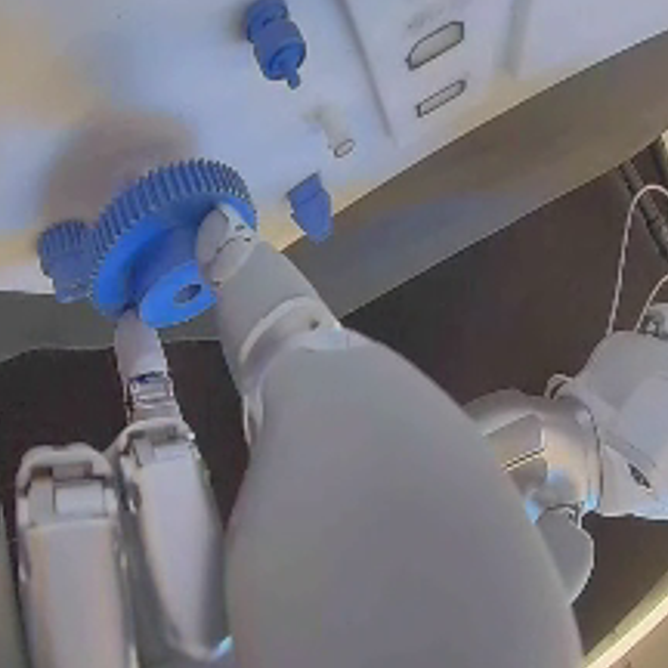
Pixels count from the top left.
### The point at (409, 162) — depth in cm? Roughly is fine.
26

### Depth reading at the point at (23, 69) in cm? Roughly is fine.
8

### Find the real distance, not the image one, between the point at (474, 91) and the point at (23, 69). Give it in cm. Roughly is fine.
18

